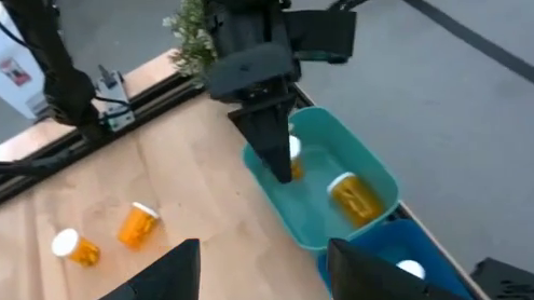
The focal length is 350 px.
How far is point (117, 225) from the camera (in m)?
0.61
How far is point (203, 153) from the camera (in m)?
0.63
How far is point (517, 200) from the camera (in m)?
1.22
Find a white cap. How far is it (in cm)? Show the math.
Position in the image: (66, 242)
Edge pixels: (54, 254), (75, 232)
Apparent size = sqrt((75 - 54)^2 + (254 - 232)^2) = 30 px
Physical size ≈ 4.5 cm
Distance = focal length * physical size / apparent size = 350 * 4.5 / 30 = 52.5 cm
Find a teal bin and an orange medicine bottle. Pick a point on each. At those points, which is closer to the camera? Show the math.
Teal bin: pixel (337, 153), depth ≈ 52.8 cm
Orange medicine bottle: pixel (351, 193), depth ≈ 47.8 cm
Compare the depths: 47.8 < 52.8
Closer to the camera: orange medicine bottle
